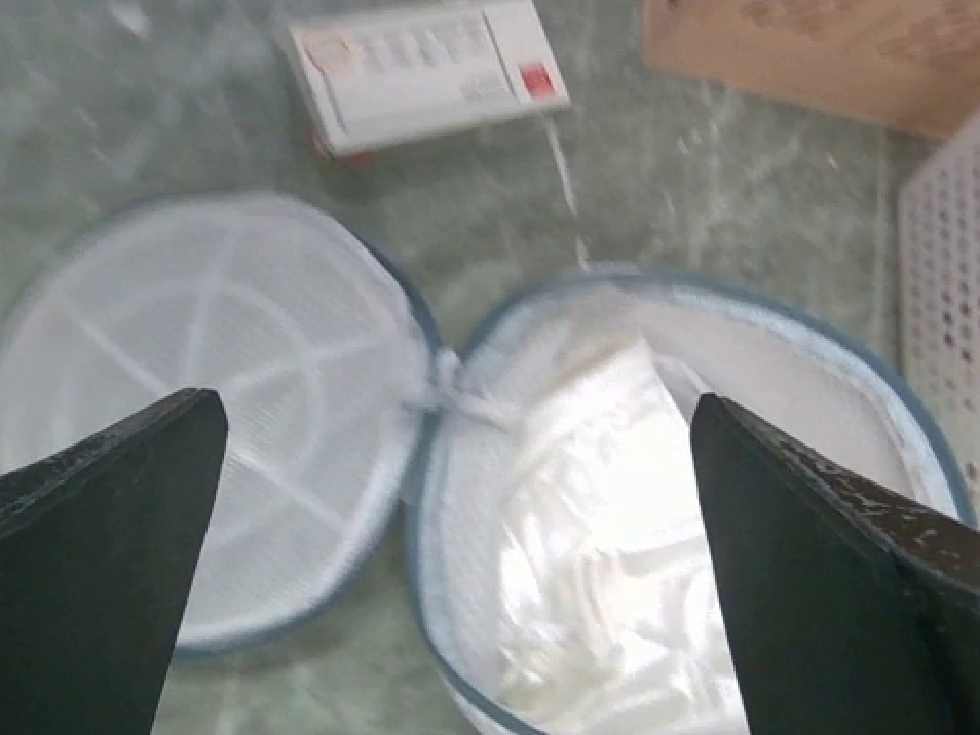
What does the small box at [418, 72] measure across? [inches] 2.2 inches
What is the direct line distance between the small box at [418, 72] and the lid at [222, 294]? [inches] 4.9 inches
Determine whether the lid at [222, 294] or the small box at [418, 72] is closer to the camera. The lid
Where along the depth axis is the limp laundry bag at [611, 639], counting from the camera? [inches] 12.1 inches
